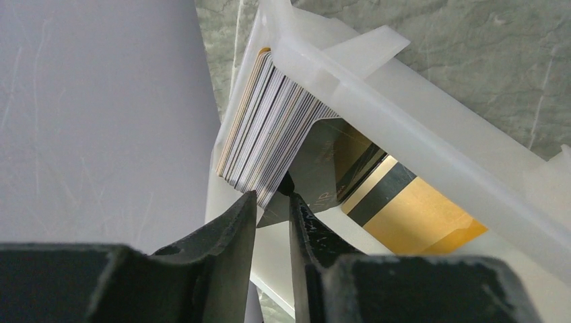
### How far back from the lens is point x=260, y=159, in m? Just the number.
0.137

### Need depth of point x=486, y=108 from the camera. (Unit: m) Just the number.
0.131

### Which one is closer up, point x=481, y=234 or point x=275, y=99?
point x=275, y=99

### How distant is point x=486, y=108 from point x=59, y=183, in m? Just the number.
0.226

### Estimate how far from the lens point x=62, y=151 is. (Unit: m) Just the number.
0.162

